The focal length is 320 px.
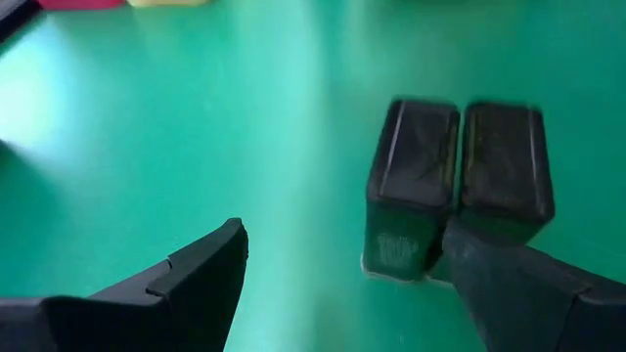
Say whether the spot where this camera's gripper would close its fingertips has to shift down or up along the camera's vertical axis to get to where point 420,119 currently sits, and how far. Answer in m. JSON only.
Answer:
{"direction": "up", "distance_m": 0.045}

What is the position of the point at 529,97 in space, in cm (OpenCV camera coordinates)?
(17.7, -6.8, 26.0)

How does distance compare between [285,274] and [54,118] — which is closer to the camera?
[285,274]

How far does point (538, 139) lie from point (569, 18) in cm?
29.8

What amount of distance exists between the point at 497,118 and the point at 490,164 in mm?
26

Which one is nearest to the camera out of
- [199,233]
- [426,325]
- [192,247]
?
[192,247]

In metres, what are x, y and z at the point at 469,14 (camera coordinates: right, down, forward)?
(0.168, -0.180, 0.343)

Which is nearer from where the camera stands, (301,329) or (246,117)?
(301,329)

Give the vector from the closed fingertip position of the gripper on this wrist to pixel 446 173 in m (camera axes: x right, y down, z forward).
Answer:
(0.040, -0.021, 0.011)

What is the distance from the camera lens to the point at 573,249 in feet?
0.604

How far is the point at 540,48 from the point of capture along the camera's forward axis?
0.974 ft

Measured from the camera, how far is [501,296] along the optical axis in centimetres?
7.7

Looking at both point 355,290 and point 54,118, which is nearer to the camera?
point 355,290

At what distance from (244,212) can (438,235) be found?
133 mm

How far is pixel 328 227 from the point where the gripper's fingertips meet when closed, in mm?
98

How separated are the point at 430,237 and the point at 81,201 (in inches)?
9.72

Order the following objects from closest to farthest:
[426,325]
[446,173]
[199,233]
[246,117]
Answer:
[446,173] → [426,325] → [199,233] → [246,117]

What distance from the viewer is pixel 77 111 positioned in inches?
11.83

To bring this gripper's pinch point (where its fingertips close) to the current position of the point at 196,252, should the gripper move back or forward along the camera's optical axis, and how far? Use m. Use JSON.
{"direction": "back", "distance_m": 0.033}

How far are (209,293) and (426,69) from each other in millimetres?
283

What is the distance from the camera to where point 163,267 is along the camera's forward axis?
6.9cm

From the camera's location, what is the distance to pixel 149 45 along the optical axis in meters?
0.362

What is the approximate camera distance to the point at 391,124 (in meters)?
0.137

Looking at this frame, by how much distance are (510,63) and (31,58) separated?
51.8 cm

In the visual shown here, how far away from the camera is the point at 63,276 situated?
201mm

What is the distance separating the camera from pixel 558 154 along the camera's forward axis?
0.736ft

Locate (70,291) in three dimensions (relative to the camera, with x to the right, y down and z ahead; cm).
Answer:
(-15.2, 7.0, 19.4)
